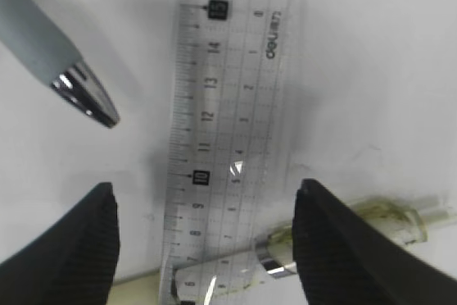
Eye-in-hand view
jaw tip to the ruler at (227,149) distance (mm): 15
